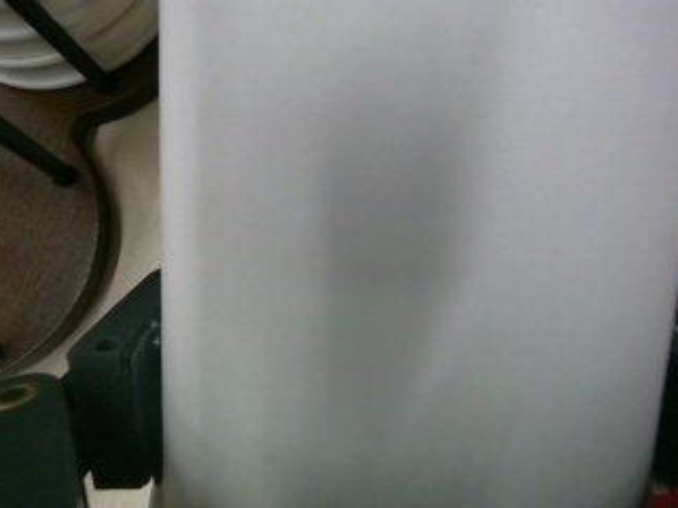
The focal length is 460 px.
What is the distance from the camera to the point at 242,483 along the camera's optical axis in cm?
5.8

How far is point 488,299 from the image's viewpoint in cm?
5.2

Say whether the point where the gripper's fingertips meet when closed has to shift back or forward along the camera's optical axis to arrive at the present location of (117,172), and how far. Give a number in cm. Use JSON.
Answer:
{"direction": "forward", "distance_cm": 6.3}

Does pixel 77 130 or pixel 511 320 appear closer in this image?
pixel 511 320

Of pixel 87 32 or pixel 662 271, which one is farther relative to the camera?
pixel 87 32

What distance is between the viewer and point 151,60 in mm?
174

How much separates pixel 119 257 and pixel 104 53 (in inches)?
2.87

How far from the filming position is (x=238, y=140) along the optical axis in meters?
0.051

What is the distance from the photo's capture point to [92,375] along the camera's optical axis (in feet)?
0.209

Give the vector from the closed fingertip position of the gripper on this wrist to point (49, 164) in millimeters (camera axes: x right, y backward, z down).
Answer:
(-104, -36, -37)

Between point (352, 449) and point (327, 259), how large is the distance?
0.024 metres

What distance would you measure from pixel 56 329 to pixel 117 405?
0.367 feet

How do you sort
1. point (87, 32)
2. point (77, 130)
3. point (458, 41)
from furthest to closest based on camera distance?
point (77, 130)
point (87, 32)
point (458, 41)

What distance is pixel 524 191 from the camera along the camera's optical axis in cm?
5.0

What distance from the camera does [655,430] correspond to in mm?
64

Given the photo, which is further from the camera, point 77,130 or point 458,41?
point 77,130

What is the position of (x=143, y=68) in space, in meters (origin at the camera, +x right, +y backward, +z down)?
(-0.074, -0.173, -0.070)

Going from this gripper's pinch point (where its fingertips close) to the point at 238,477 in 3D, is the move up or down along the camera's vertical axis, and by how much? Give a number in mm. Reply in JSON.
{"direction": "down", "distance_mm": 21}

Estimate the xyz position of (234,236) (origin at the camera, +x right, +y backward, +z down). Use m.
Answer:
(-0.012, -0.053, -0.002)

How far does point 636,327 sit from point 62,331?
0.170 m

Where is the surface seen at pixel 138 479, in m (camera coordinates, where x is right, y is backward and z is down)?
(-0.030, -0.067, 0.033)

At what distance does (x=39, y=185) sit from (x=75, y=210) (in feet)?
0.053

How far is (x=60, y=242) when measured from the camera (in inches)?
6.29

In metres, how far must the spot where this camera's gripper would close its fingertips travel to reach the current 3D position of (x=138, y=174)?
0.114

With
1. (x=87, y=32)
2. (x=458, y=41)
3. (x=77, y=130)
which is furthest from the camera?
(x=77, y=130)

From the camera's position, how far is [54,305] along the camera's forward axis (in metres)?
0.156
